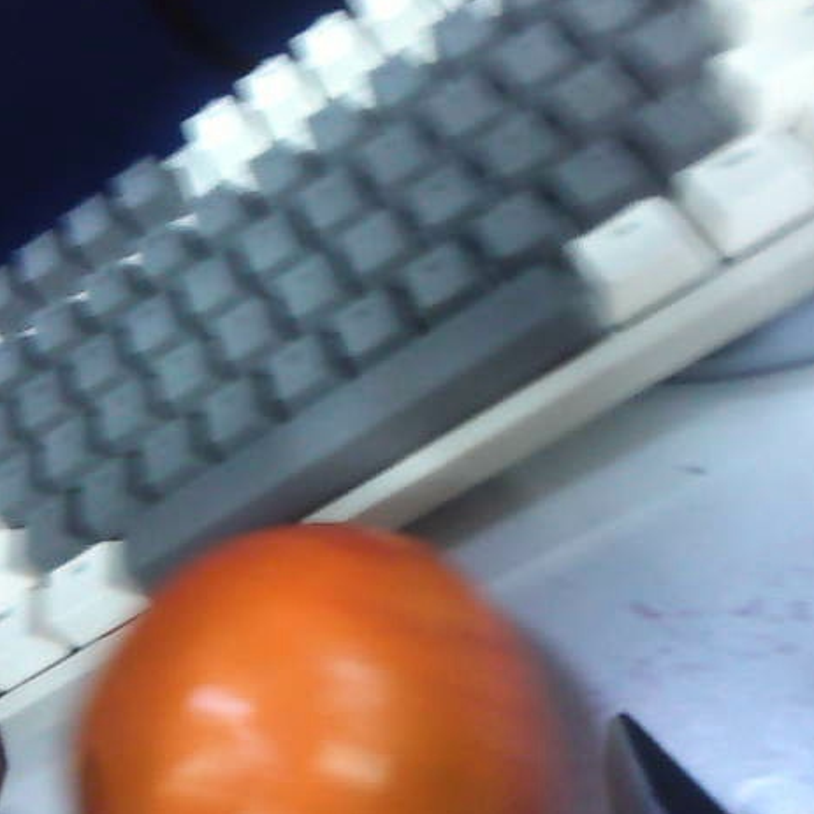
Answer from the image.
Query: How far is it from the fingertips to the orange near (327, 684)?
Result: 12 millimeters
